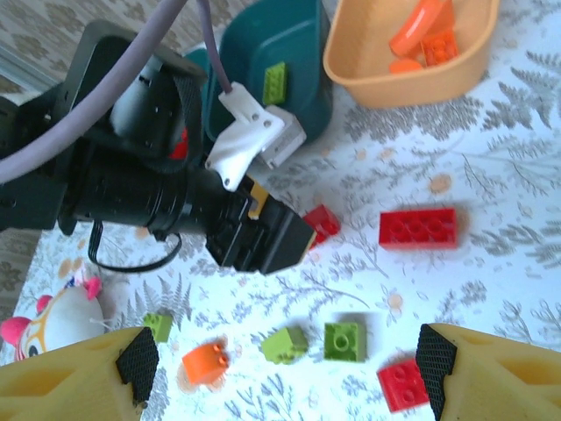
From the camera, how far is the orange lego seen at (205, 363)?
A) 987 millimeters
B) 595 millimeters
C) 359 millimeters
C
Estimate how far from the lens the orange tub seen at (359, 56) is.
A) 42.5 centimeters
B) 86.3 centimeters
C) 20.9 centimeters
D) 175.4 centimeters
A
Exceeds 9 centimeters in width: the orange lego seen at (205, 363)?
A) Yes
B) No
B
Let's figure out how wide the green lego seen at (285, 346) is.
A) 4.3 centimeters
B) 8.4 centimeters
A
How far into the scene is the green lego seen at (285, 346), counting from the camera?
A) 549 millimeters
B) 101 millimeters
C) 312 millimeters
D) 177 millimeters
C
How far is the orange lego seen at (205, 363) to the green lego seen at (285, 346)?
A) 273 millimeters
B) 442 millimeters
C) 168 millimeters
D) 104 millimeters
D
